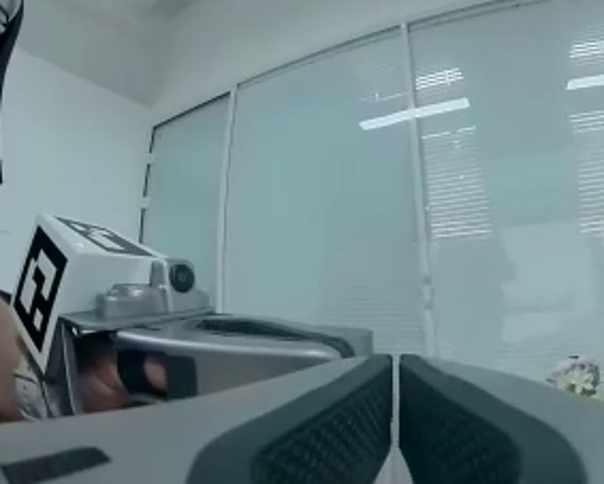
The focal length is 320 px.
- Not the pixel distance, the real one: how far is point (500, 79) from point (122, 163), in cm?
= 252.6
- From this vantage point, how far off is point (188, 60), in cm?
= 237.7
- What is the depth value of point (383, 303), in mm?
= 1260
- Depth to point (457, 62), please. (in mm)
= 1145
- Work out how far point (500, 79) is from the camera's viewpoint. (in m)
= 1.033
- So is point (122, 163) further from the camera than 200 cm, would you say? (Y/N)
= Y
